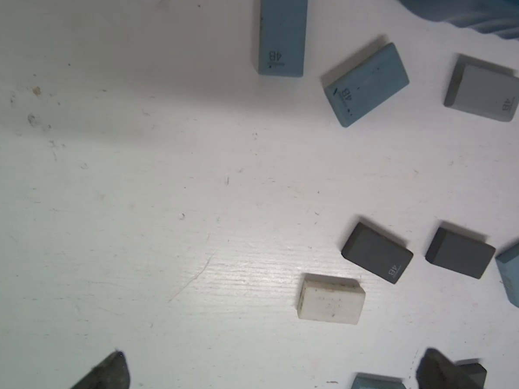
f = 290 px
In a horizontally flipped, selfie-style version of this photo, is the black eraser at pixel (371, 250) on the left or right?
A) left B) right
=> A)
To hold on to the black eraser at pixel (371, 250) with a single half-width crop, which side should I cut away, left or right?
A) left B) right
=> A)
